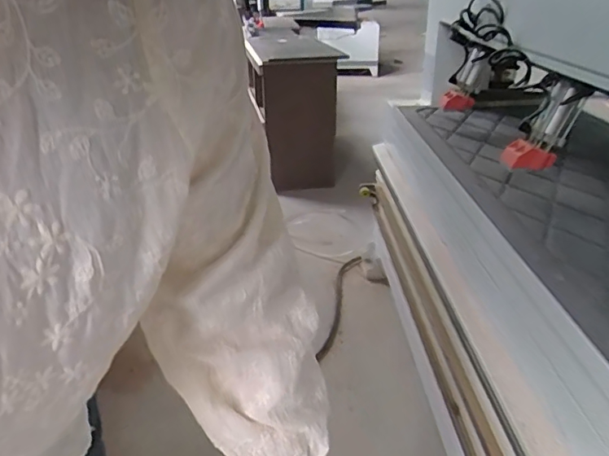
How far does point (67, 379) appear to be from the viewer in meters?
0.248

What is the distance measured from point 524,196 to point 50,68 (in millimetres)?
1078

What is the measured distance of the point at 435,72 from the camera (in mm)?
1762

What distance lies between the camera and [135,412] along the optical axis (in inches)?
54.87

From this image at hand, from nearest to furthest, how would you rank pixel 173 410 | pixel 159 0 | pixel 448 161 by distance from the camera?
1. pixel 159 0
2. pixel 448 161
3. pixel 173 410

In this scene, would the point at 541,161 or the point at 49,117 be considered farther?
the point at 541,161

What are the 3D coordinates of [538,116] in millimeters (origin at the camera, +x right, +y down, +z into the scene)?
(485, -230, 1049)

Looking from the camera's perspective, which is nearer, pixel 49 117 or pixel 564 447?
pixel 49 117

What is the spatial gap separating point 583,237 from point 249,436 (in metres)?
0.779

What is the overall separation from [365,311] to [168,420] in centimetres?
94.6

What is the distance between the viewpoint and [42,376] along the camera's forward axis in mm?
233

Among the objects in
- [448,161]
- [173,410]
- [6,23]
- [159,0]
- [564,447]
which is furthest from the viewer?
[173,410]

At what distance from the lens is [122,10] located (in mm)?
189

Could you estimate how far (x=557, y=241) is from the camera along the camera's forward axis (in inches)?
36.70

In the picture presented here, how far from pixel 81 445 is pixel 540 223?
0.866 metres

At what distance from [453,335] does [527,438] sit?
0.329 meters

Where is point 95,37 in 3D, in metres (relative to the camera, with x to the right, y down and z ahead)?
(-0.077, -0.070, 0.187)

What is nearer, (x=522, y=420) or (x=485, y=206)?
(x=522, y=420)

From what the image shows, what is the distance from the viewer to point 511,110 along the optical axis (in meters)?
1.620

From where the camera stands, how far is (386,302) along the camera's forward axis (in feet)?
6.634

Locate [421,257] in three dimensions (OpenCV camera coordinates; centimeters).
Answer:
(31.8, 8.1, 137.8)

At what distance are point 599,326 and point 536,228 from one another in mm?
317

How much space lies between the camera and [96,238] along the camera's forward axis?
8.45 inches
